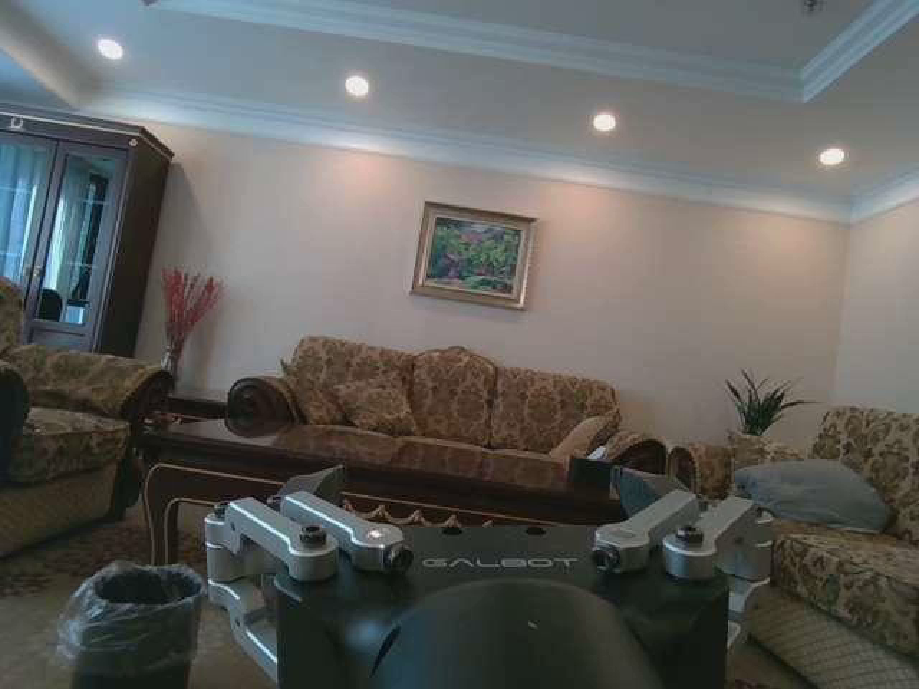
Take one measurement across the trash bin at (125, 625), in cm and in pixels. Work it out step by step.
Physical size: about 24.6 cm
Edge pixels: (61, 625), (198, 625)
Size in pixels = 198 - 61 = 137 px
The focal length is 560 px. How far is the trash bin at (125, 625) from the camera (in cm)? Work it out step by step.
Depth = focal length * physical size / size in pixels = 560 * 24.6 / 137 = 100.6 cm
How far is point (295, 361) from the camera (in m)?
3.345
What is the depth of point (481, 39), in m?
2.784
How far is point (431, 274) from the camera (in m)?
3.692
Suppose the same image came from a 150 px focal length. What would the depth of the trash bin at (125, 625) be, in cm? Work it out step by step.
Depth = focal length * physical size / size in pixels = 150 * 24.6 / 137 = 26.9 cm
